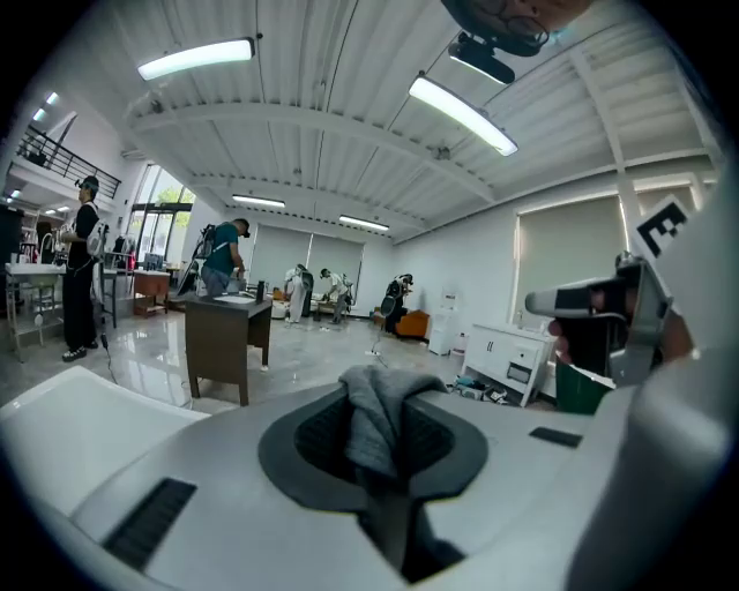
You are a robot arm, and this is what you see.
Q: Estimate how far from the lens the spot at (307, 194) is.
1) 41.1 ft
2) 10.7 ft
3) 21.0 ft
4) 80.4 ft
A: 2)
Q: Say whether the spot at (437, 312) sits closer to the lens than the spot at (290, 254) does.
1) No
2) Yes
A: 2)
Q: How far off is the spot at (307, 194) from the spot at (455, 323)?
1) 121.8 ft
2) 57.7 ft
3) 27.3 ft
4) 12.9 ft
A: 4)
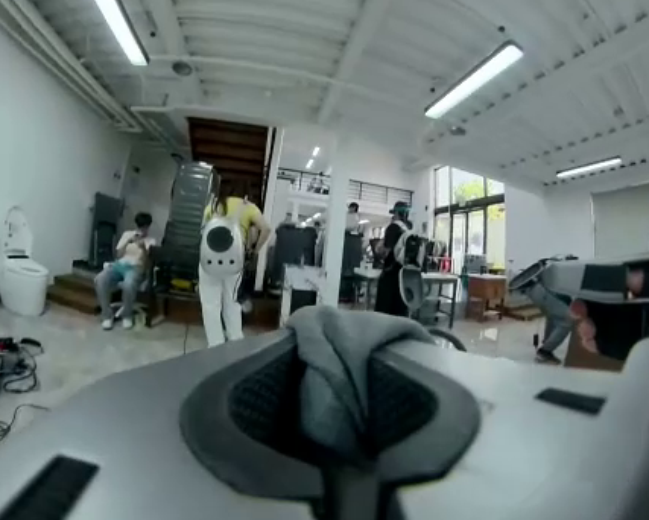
Q: Estimate how far from the lens the staircase near (233, 143) is.
1) 3.3 ft
2) 19.4 ft
3) 10.7 ft
4) 5.9 ft
A: 3)
Q: Say whether the spot at (447, 222) sits closer to the lens than the spot at (298, 228) does.
1) No
2) Yes
A: 1)
Q: How far off is the staircase near (233, 143) from the spot at (271, 306)?
1) 8.6 ft
2) 4.7 ft
A: 1)
